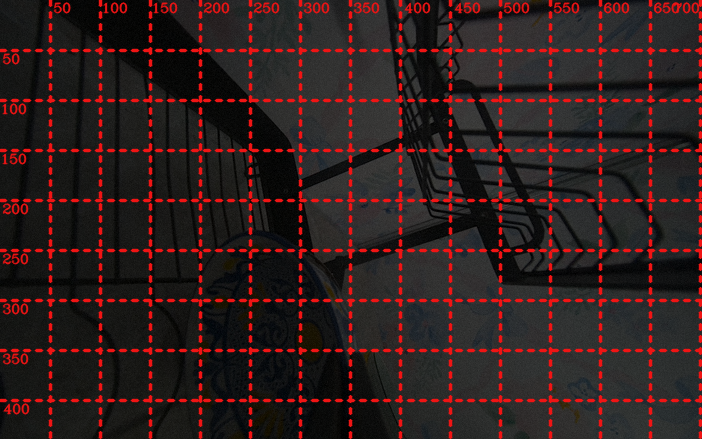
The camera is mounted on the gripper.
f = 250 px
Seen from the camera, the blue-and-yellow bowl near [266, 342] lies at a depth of 14 cm.
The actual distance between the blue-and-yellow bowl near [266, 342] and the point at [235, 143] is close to 23 cm.
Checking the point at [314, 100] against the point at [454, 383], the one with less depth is the point at [314, 100].
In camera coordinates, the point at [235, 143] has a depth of 29 cm.
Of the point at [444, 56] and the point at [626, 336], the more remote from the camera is the point at [626, 336].
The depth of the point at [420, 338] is 72 cm.
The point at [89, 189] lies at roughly 14 cm from the camera.
